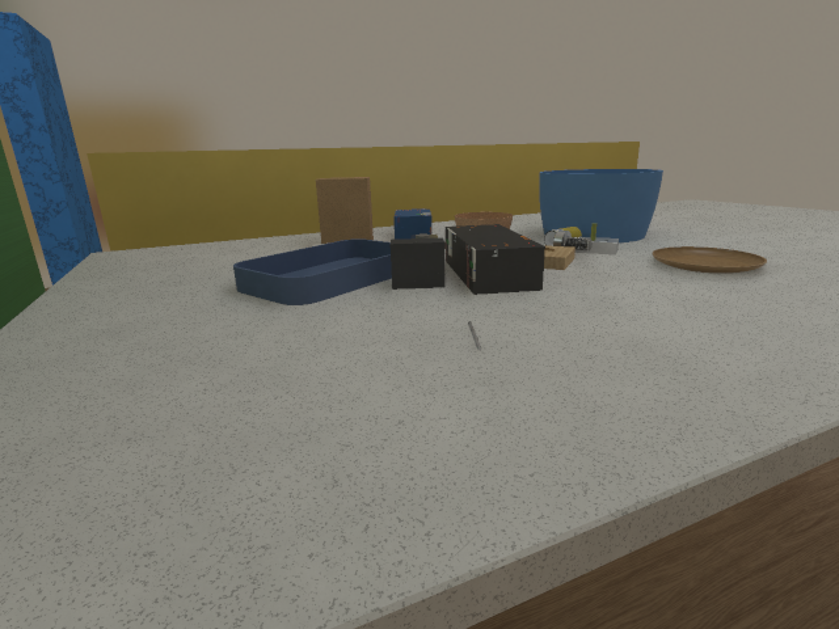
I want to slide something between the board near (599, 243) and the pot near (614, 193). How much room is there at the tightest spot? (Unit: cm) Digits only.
4.7

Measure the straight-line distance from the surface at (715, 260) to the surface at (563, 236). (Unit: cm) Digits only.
21.7

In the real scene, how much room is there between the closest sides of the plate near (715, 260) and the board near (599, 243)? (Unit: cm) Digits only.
5.7

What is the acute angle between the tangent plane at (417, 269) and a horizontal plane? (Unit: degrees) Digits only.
90

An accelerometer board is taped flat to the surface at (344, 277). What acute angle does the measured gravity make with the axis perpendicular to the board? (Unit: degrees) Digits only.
90

